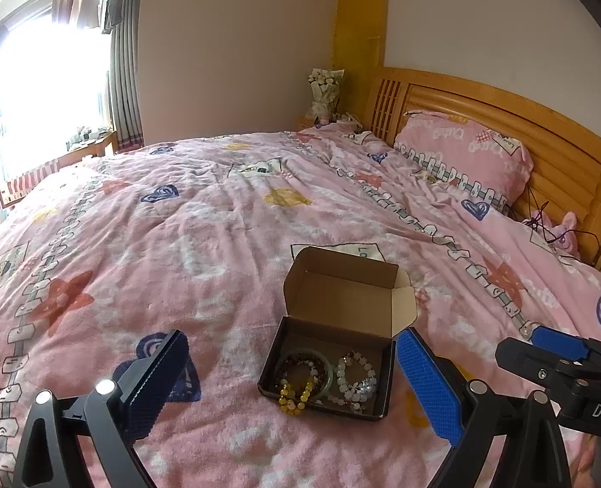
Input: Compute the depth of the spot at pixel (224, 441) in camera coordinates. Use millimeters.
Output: 217 mm
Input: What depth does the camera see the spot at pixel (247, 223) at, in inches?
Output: 22.3 in
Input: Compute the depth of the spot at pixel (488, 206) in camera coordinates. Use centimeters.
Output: 68.7 cm
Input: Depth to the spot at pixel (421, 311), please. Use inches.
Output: 15.7 in
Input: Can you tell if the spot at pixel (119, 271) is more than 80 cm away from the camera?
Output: No
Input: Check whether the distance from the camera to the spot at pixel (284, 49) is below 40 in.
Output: No
